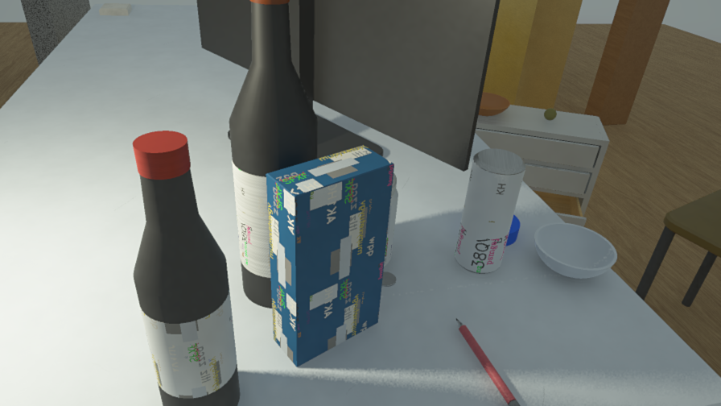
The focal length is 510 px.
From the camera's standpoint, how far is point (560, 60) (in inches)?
76.75

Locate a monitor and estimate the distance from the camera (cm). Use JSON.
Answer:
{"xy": [378, 66], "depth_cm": 64.2}

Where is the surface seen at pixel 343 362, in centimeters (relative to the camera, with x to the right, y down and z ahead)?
(-1.6, 14.2, 45.9)

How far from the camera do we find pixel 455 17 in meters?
0.54

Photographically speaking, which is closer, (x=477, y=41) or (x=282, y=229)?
(x=282, y=229)

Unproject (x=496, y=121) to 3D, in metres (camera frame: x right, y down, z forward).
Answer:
(0.442, -0.265, 1.660)

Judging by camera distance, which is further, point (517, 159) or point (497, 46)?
point (497, 46)

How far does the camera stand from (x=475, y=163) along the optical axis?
1.710 feet

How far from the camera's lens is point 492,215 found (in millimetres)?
530

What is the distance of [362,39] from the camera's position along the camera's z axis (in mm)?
647

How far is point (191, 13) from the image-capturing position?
5.093 feet

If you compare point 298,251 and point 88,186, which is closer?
point 298,251

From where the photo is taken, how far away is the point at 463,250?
0.57m

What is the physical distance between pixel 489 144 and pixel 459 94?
1.13 meters

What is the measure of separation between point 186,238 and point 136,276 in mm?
46

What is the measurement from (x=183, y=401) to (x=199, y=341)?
0.204 feet

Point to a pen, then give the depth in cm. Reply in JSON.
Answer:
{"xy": [488, 366], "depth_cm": 45.5}

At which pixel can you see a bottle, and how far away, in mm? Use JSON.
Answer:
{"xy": [183, 282], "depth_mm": 320}

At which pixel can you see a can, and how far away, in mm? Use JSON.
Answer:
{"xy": [488, 209], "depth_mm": 527}

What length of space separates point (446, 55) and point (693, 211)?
1086 mm

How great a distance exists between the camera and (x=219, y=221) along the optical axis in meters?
0.63
